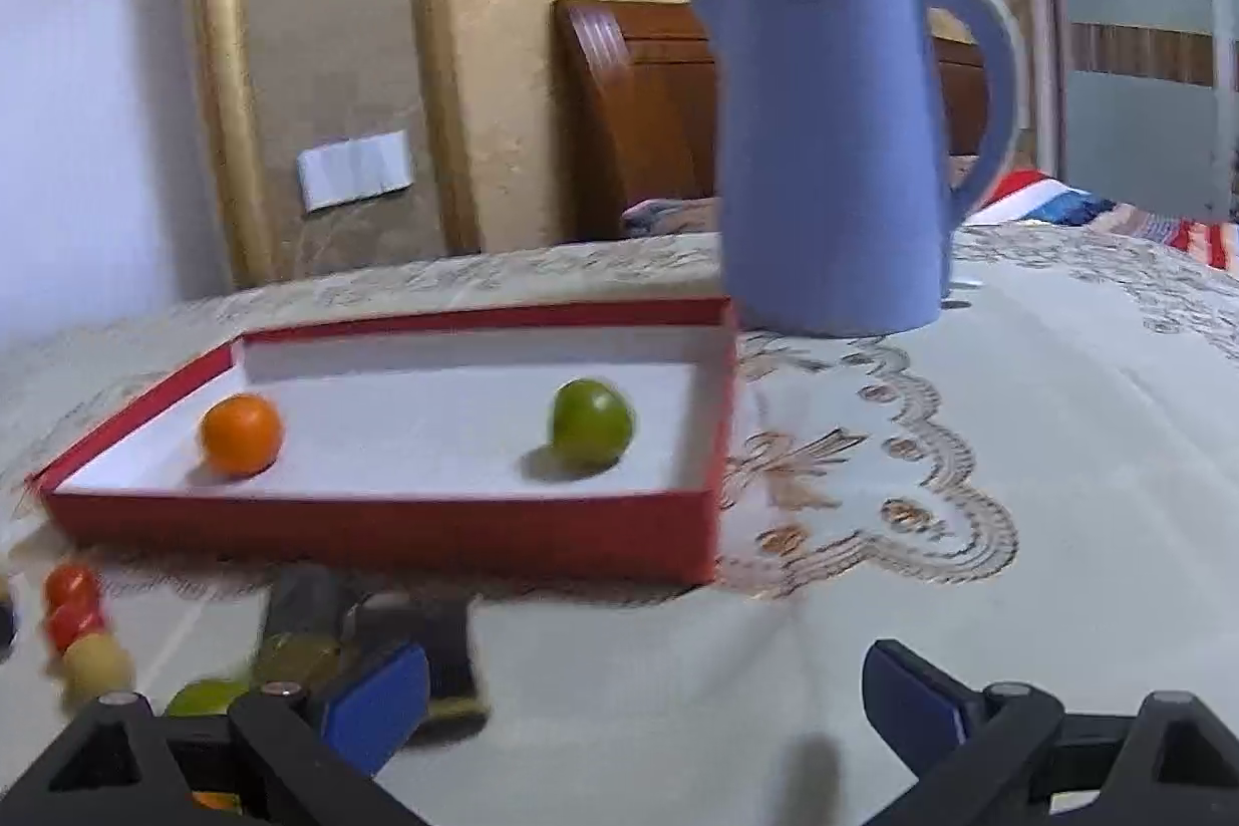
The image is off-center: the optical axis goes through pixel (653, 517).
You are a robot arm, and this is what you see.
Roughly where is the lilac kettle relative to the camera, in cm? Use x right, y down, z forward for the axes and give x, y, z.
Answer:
(11.1, -14.5, 39.4)
